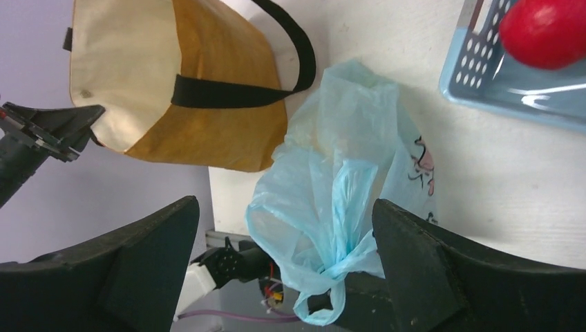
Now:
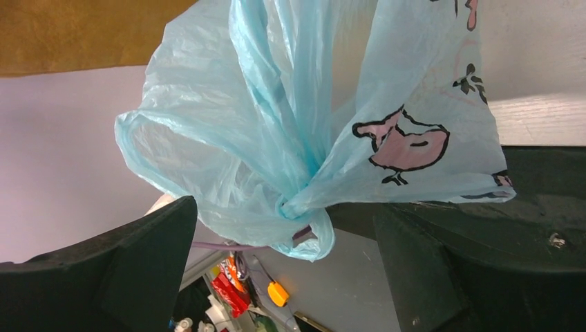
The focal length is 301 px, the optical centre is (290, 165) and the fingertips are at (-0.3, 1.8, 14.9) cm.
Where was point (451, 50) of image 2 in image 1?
[420, 204]
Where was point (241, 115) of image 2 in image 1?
[311, 216]
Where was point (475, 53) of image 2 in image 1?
[433, 206]
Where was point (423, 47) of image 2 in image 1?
[406, 201]
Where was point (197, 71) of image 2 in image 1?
[287, 188]
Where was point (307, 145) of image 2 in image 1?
[349, 237]
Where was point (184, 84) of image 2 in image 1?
[281, 194]
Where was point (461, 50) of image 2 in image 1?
[425, 205]
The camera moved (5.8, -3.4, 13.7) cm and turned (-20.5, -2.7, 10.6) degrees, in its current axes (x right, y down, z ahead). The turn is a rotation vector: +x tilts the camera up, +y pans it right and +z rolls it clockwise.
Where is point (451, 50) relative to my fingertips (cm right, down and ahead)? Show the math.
In image 1: (420, 204)
Lens distortion: small, but the parallax is too slight for a reliable depth
Depth ≈ 16.0 cm
Right of the camera ≈ 8.7 cm
Down from the camera ≈ -6.2 cm
From the fingertips = (right, down, depth) - fingertips = (8.7, -6.2, 16.0) - (-0.3, 1.8, 14.9) = (9.0, -8.0, 1.1) cm
If I closed now, would that point be between the fingertips? no
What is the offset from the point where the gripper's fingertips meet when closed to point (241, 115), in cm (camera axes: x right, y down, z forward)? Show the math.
In image 1: (311, 216)
Lens distortion: small
Corrected for the turn = (311, 216) rotated by (20.5, 2.7, -10.6) degrees = (325, 102)
Disparity in x = 325 - 241 = 84 px
Pixels from centre = 325 - 290 = 35 px
Depth = (focal length · move right - pixels from centre · move ahead) / disparity = (301 · 5.8 - 35 · 13.7) / 84 = (1745.8 - 479.5) / 84 = 1266.3 / 84 = 15.1 cm
Right of the camera = (x - centre x) · depth / focal length = (241 - 290) · 15.1 / 301 = -2.5 cm
Down from the camera = (y - centre y) · depth / focal length = (115 - 165) · 15.1 / 301 = -2.5 cm
From the fingertips = (right, down, depth) - fingertips = (-2.5, -2.5, 15.1) - (-0.3, 1.8, 14.9) = (-2.2, -4.3, 0.2) cm
If I closed now, would that point be between the fingertips? no
